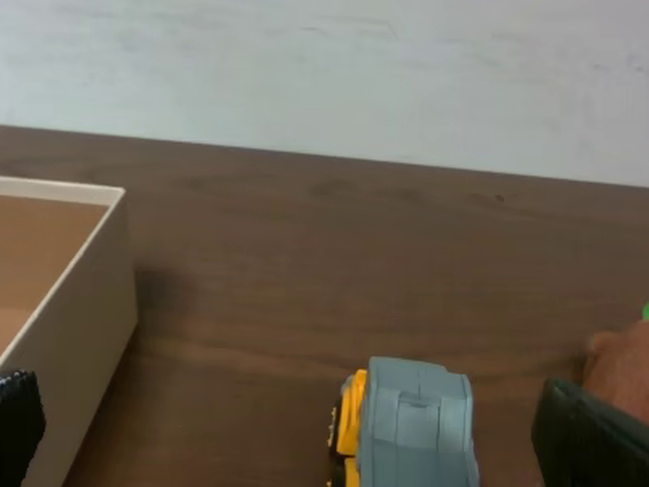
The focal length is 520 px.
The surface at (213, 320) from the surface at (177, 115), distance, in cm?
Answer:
31.1 centimeters
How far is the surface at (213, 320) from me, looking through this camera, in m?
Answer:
The depth is 0.358 meters.
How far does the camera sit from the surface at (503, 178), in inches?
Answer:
Approximately 24.1 inches.
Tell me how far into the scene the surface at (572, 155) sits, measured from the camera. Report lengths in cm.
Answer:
Depth: 60.9 centimeters.
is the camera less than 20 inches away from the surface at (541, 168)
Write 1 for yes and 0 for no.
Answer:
0
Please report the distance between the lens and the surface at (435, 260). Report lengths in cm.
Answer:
I'd say 45.3 centimeters.
